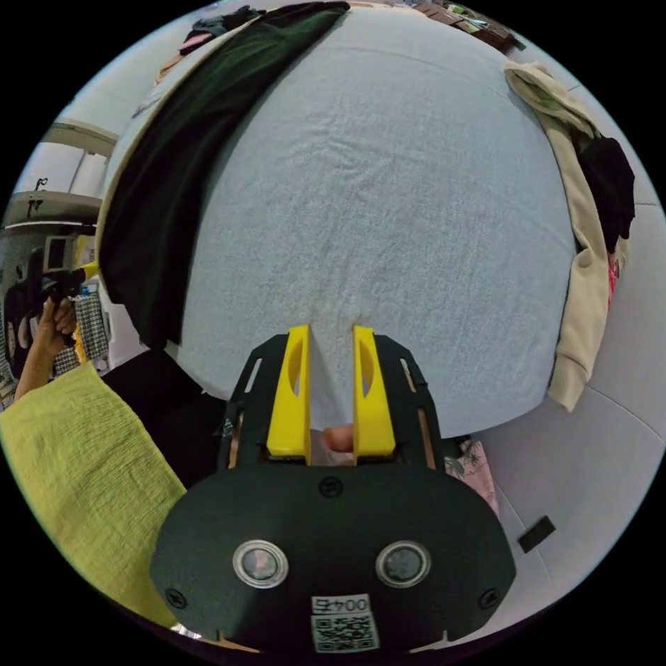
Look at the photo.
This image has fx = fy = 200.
**Question:** At what distance from the camera does the surface at <389, 273> appear? Reply in plain English.
**Answer:** The distance between the camera and the surface at <389, 273> comes out to 213 mm.

**Question:** Along the viewing direction, how far away is the surface at <328, 373>? Reply in plain English.
**Answer:** Relative to the camera, the surface at <328, 373> sits at a depth of 243 mm.

**Question:** The surface at <324, 212> or the surface at <240, 317>: which one is farther away from the camera? Reply in plain English.
**Answer:** Of the surface at <324, 212> and the surface at <240, 317>, the more remote from the camera is the surface at <240, 317>.

**Question:** How far is the surface at <331, 383> from me, looking through this camera? Reply in plain English.
**Answer:** The surface at <331, 383> lies at roughly 246 mm from the camera.

**Question:** What's the camera's distance to the surface at <193, 309>? Reply in plain English.
**Answer:** The surface at <193, 309> is at a depth of 239 mm.

